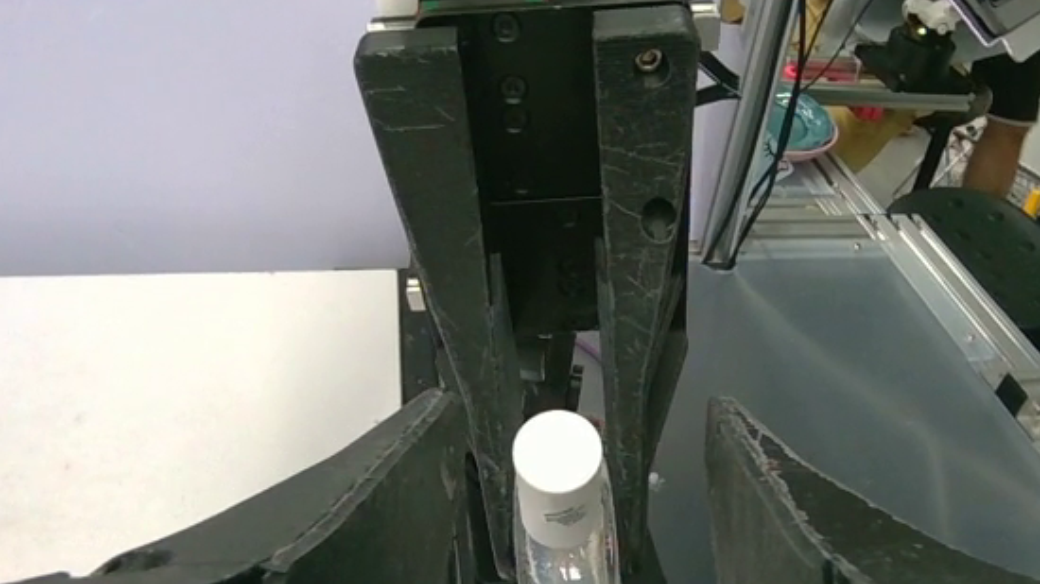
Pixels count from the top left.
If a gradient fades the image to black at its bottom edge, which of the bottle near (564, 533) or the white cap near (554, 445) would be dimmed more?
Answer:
the bottle
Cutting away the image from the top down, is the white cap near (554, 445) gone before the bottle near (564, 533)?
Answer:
yes
